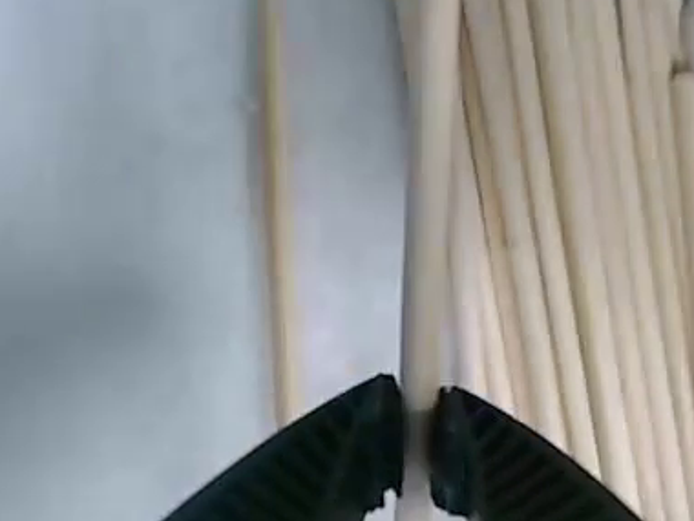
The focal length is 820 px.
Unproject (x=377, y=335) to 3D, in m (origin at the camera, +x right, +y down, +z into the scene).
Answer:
(0.006, 0.016, 0.178)

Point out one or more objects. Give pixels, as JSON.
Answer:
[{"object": "single chopstick", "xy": [435, 165]}]

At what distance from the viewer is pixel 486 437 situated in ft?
0.39

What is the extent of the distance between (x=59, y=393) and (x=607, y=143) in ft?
0.42

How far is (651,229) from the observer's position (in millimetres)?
179

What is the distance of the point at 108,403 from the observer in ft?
0.59

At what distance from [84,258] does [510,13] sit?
0.10 meters

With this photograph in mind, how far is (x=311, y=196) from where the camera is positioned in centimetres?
17.8

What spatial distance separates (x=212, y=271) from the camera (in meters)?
0.18

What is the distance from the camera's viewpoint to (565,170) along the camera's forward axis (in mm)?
177

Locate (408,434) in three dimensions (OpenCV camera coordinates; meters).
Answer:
(0.010, 0.028, 0.134)

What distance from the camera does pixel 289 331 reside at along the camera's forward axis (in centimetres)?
17.8

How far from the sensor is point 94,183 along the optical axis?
179mm

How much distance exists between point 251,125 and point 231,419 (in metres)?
0.06

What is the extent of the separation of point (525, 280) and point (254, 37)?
7.7cm
